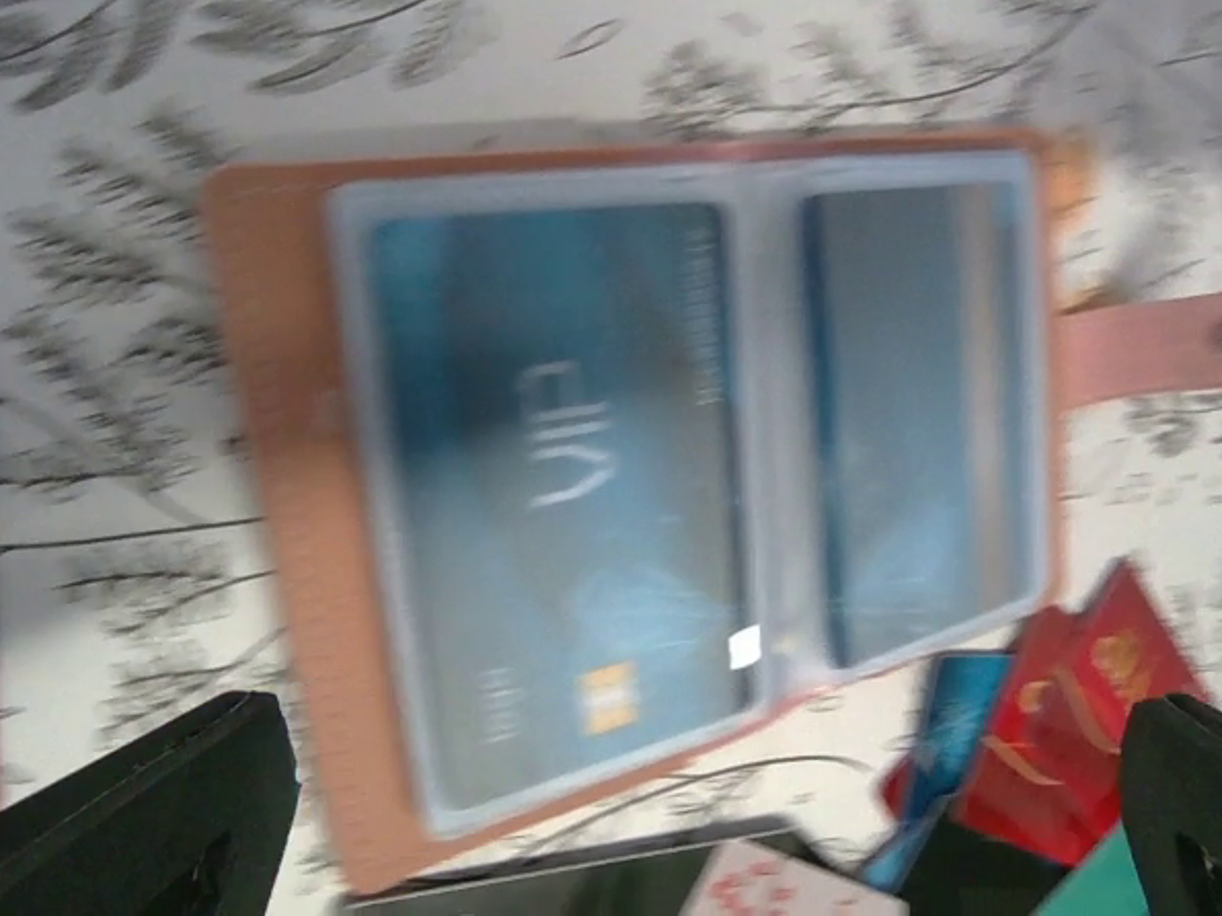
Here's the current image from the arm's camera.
Quick one: is the credit card @ (545, 309) under 3.9 in wide? Return JSON.
Answer:
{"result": true}
Report the longest visible dimension of the credit card @ (545, 309). Use inches. Return JSON.
Answer:
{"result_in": 3.4}
